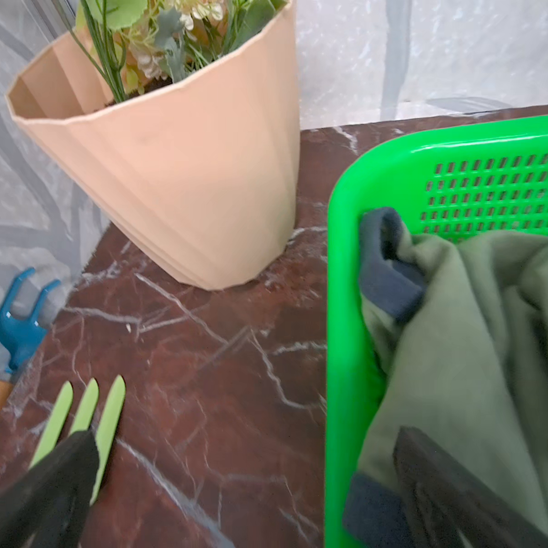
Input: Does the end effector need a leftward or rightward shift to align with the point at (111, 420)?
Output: Left
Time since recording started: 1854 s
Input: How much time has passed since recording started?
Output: 1854 s
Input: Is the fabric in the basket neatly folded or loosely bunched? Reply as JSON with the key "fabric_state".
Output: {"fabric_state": "loosely bunched"}
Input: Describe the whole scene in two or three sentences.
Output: A peach pot holding flowers and greenery stands on a dark reddish-brown marbled surface, next to a bright green plastic basket with green and navy fabric in it. On the left are part of a blue pronged tool and three light green pointed pieces. Dark, blurry gripper fingers show at the bottom edge.
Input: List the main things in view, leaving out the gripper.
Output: flower pot, flowers, basket, fabric, blue pronged tool, green pointed pieces
